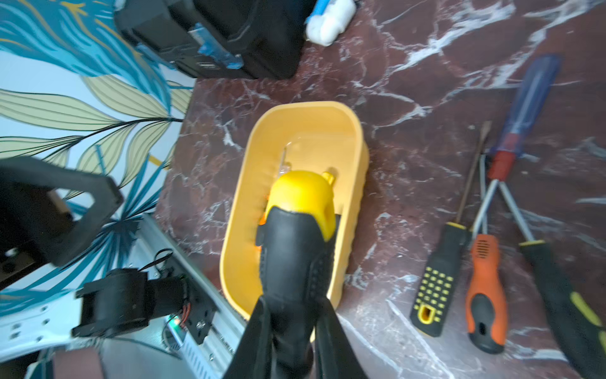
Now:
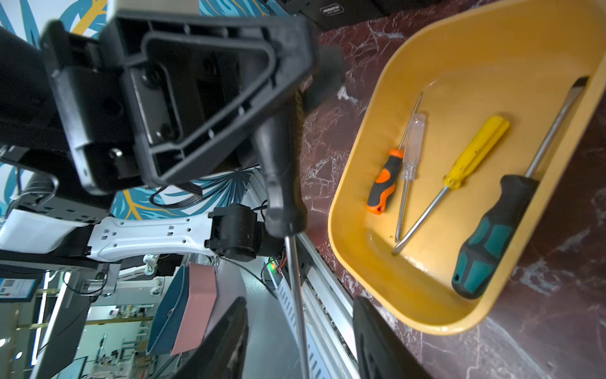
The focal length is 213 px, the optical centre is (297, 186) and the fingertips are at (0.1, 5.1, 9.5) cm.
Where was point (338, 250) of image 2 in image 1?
[232, 296]
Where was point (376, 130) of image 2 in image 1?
[252, 182]
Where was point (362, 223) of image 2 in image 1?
[253, 260]
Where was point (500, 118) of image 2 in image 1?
[327, 174]
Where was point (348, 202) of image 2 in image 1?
[238, 245]
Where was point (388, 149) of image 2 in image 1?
[265, 194]
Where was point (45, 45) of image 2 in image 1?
out of view
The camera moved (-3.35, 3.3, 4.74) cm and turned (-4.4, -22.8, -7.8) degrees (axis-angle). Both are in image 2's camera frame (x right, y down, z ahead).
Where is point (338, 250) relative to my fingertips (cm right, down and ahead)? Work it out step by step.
In image 1: (232, 296)
Lens distortion: small
With the camera's turn undone = (232, 296) rotated by (4.4, 22.8, 7.8) degrees = (307, 268)
Disparity in x = 307 - 338 = -31 px
Pixels from centre = 307 - 297 = 10 px
Depth = (focal length * move right - pixels from centre * move ahead) / disparity = (213 * (-3.35) - 10 * 4.74) / (-31) = (-713.55 - 47.4) / (-31) = -760.95 / (-31) = 24.5 cm
Right of the camera ≈ 4.7 cm
Down from the camera ≈ 6.8 cm
Offset = (right, down, depth) - fingertips = (4.7, 6.8, 24.5) - (0.1, 5.1, 9.5) = (4.6, 1.7, 15.0) cm
Would the fingertips close on that exact spot? no
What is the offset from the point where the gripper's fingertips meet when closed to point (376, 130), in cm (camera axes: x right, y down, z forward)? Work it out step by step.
In image 1: (252, 182)
Lens distortion: small
With the camera's turn undone = (252, 182) rotated by (4.4, 22.8, 7.8) degrees = (340, 165)
Disparity in x = 340 - 376 = -36 px
Pixels from centre = 340 - 297 = 43 px
Depth = (focal length * move right - pixels from centre * move ahead) / disparity = (213 * (-3.35) - 43 * 4.74) / (-36) = (-713.55 - 203.82) / (-36) = -917.37 / (-36) = 25.5 cm
Right of the camera ≈ 9.4 cm
Down from the camera ≈ -6.2 cm
Offset = (right, down, depth) - fingertips = (9.4, -6.2, 25.5) - (0.1, 5.1, 9.5) = (9.3, -11.3, 16.0) cm
Would the fingertips close on that exact spot? no
